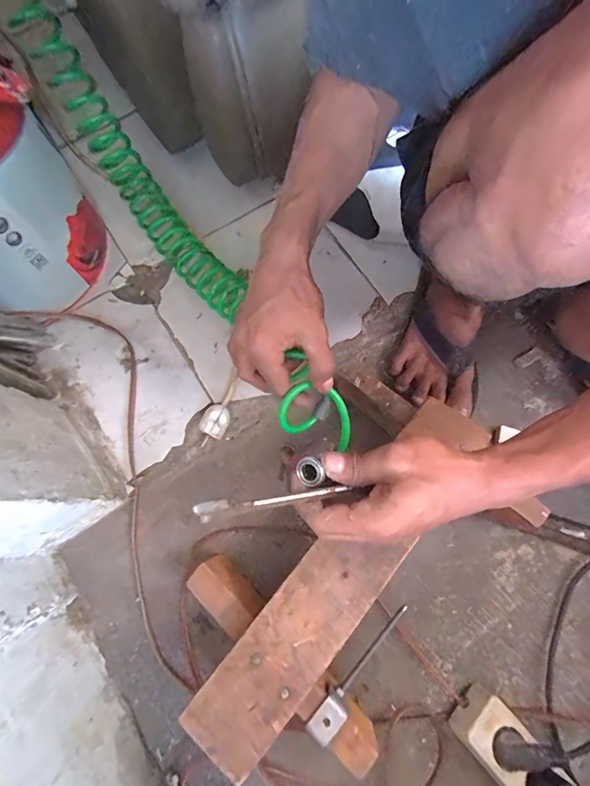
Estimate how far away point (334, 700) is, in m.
0.388
